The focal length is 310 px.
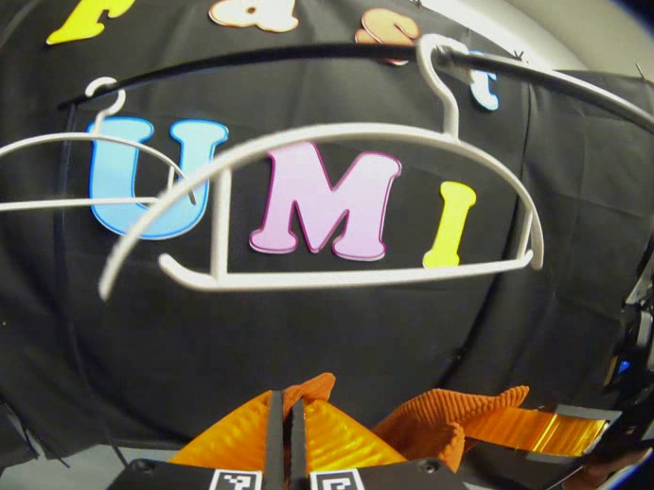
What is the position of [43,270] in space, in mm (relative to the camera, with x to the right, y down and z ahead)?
(-705, 67, 506)

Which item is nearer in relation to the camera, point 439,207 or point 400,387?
point 439,207

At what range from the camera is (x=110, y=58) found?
1.480ft

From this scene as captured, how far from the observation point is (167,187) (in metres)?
0.600

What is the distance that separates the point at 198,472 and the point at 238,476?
0.011 meters

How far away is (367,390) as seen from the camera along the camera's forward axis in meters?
0.920

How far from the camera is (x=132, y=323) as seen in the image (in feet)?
1.995

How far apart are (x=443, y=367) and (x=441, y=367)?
12 millimetres

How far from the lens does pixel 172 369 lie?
0.670 meters

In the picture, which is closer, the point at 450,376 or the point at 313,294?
the point at 313,294

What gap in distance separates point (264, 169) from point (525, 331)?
1063 millimetres

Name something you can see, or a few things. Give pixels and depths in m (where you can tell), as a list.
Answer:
- orange garment (438, 422)
- black cloth wall (12, 304)
- black rail (289, 52): 0.193 m

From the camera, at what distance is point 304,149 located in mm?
655

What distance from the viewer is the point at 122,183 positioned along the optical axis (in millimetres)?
554

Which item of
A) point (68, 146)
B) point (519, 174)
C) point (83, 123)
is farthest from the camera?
point (519, 174)

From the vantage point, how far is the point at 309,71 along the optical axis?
2.106 ft

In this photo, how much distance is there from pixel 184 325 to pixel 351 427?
2.207ft

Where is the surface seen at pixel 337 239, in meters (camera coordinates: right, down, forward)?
(0.026, -0.014, 0.738)
